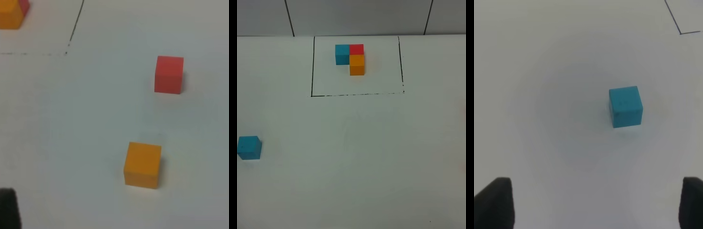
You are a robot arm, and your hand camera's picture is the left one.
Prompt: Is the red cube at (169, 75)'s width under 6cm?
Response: yes

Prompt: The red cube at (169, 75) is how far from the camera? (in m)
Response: 0.446

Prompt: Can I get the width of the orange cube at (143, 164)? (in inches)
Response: 1.6

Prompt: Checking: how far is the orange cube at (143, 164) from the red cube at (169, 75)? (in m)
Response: 0.153

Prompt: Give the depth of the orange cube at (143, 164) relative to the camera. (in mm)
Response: 356

